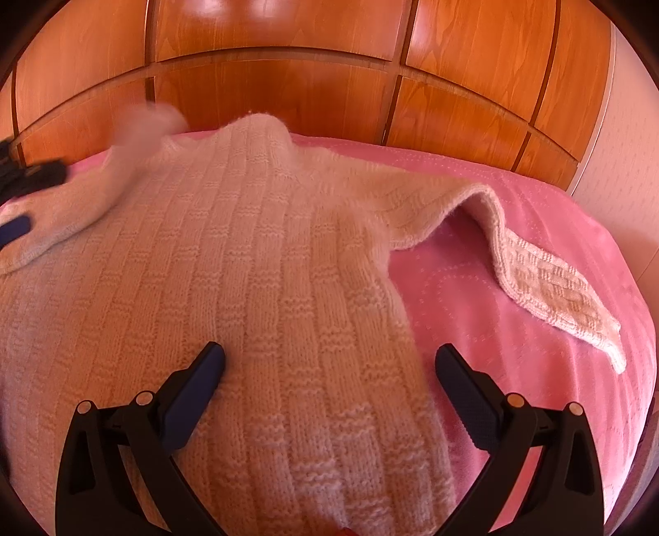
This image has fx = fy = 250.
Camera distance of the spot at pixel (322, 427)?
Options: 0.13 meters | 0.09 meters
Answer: 0.09 meters
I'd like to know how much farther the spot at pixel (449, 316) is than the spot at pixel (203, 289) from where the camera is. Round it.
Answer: 0.02 meters
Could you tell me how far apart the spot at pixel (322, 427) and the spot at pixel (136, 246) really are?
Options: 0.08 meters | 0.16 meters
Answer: 0.16 meters
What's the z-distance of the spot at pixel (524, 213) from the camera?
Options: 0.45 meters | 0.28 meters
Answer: 0.28 meters
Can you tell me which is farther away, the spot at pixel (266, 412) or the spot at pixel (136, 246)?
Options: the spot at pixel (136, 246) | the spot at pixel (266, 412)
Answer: the spot at pixel (136, 246)
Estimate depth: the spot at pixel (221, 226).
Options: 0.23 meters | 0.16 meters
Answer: 0.16 meters
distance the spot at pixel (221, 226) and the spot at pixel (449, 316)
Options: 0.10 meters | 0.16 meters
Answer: 0.16 meters
